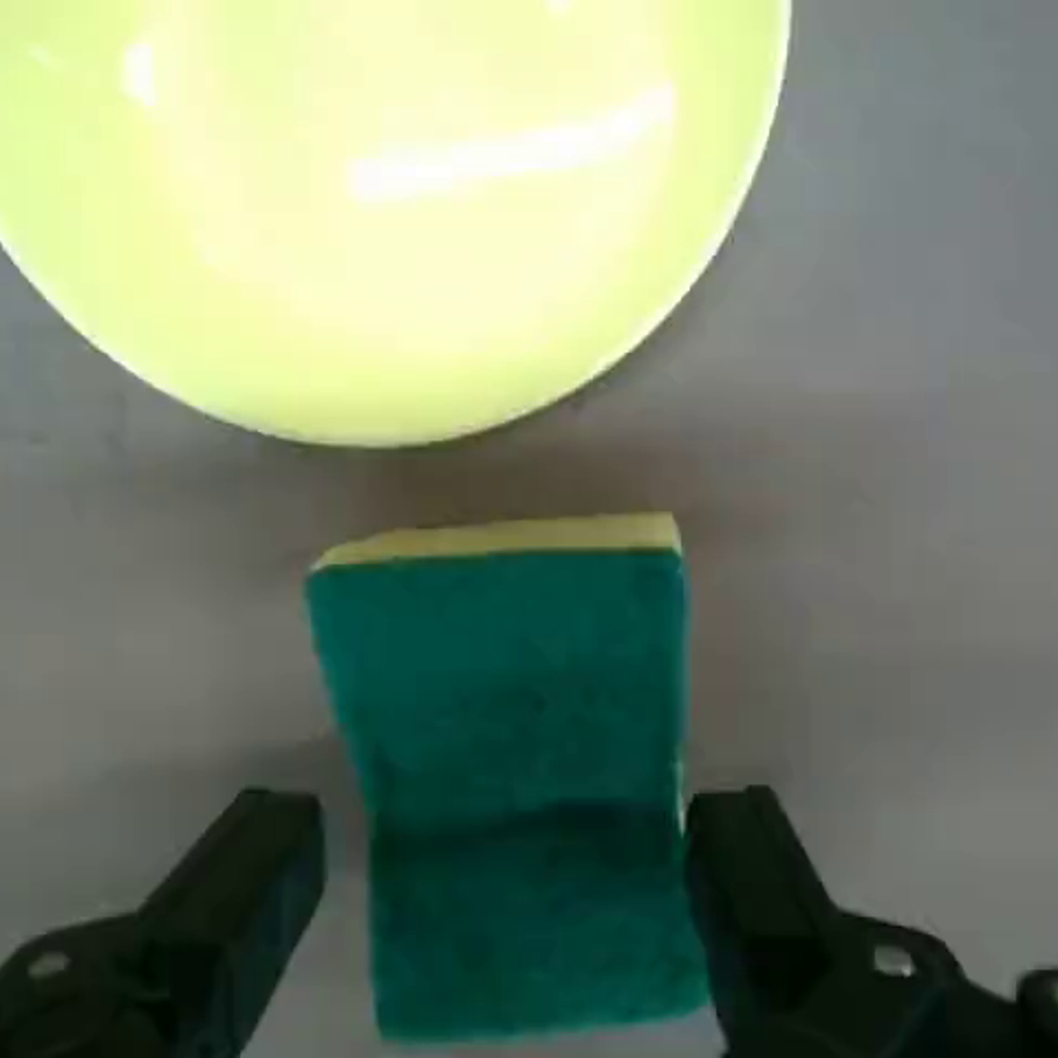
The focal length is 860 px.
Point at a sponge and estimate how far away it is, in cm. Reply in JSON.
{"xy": [505, 660], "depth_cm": 15.1}
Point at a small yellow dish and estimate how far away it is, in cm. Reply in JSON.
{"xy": [349, 221], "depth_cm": 15.7}
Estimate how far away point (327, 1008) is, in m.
0.204
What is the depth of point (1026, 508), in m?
0.176
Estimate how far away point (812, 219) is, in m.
0.163
